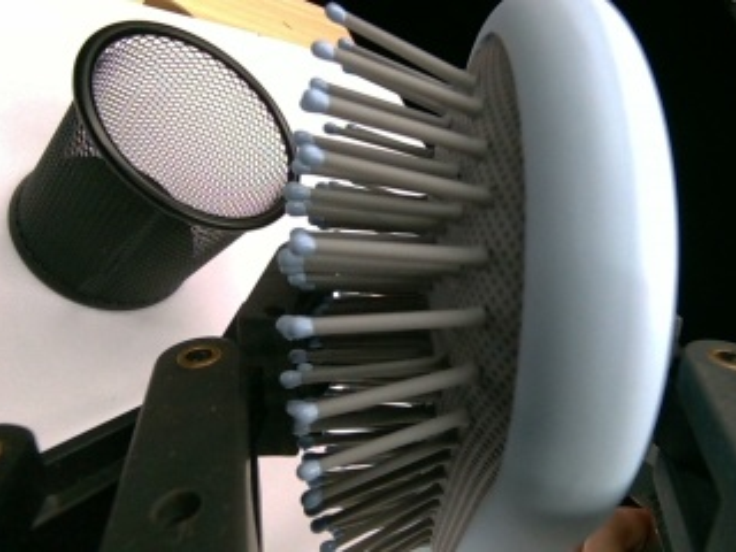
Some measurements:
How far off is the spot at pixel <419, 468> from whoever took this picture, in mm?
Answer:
Maybe 85mm.
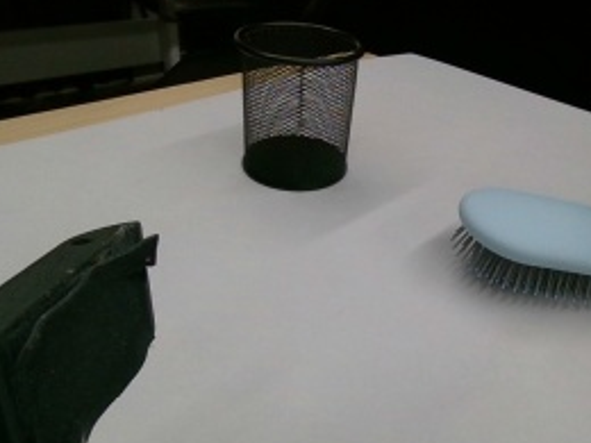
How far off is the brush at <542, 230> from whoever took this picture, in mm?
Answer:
Maybe 277mm.
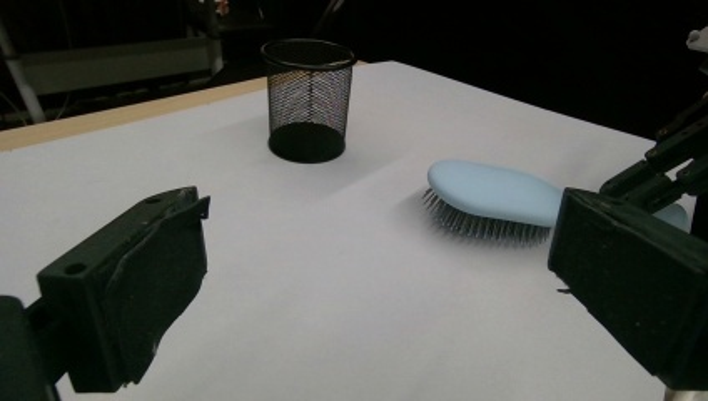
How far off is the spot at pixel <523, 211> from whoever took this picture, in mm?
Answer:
Maybe 274mm.
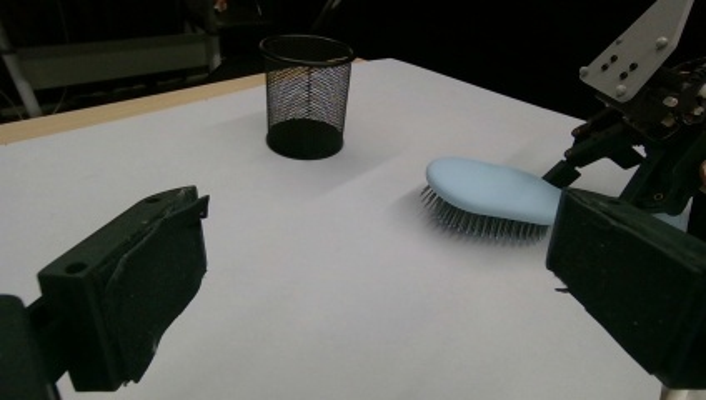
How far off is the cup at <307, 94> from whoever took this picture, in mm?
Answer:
Maybe 322mm.
